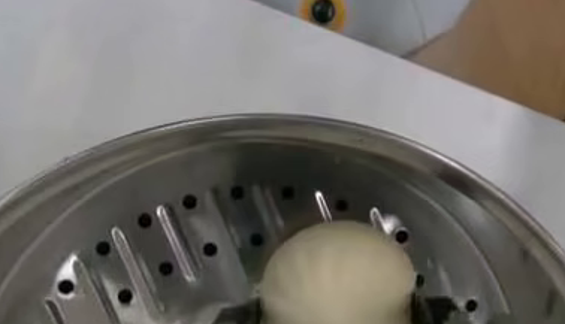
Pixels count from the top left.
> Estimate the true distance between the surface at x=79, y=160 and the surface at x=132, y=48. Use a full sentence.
The surface at x=79, y=160 and the surface at x=132, y=48 are 234 mm apart.
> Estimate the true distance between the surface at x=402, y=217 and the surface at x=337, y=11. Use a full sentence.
The surface at x=402, y=217 and the surface at x=337, y=11 are 736 mm apart.
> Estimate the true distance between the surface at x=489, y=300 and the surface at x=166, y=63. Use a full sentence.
The surface at x=489, y=300 and the surface at x=166, y=63 are 275 mm apart.
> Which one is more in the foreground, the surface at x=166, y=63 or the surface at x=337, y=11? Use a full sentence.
Comparing the surface at x=166, y=63 with the surface at x=337, y=11, the nearer to the camera is the surface at x=166, y=63.
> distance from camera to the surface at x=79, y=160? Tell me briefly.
The camera depth at the surface at x=79, y=160 is 161 mm.
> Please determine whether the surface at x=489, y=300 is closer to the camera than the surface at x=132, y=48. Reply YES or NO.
YES.
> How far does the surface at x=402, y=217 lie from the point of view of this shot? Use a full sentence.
Seen from the camera, the surface at x=402, y=217 lies at a depth of 245 mm.
